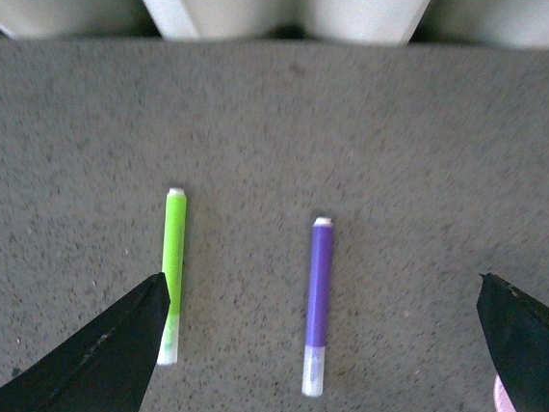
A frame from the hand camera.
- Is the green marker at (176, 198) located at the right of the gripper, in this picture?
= no
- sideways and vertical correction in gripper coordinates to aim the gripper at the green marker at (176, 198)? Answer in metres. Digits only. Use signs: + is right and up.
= -0.092, -0.072
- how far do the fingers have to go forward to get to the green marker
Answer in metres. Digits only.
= 0.182
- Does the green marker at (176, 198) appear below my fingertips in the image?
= no
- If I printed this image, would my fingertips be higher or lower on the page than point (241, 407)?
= higher
